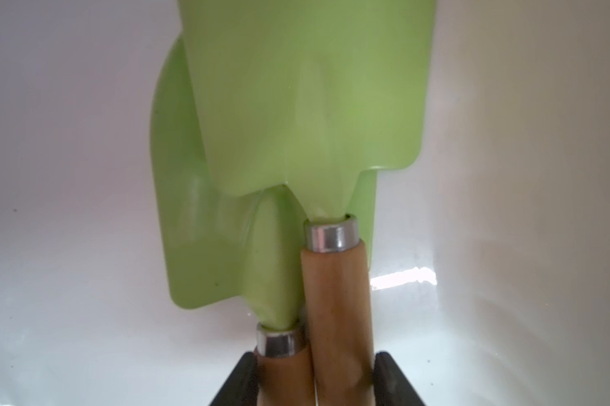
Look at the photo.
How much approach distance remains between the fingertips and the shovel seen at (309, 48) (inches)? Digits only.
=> 0.8
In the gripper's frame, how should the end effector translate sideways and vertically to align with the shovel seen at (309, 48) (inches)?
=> left: 0.1, up: 3.6
